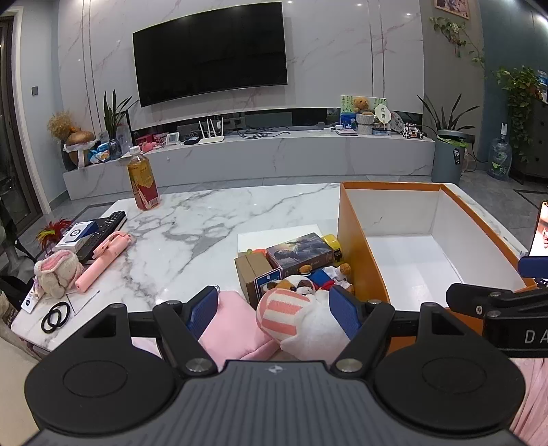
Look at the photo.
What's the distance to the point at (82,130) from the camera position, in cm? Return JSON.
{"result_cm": 195.7}
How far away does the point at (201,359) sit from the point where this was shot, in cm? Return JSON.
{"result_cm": 6.3}
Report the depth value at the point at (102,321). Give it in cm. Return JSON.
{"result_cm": 7.1}
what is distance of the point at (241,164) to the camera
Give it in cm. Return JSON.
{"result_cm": 193.5}
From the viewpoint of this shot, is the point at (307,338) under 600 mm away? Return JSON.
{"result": true}
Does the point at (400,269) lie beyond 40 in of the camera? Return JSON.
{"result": false}
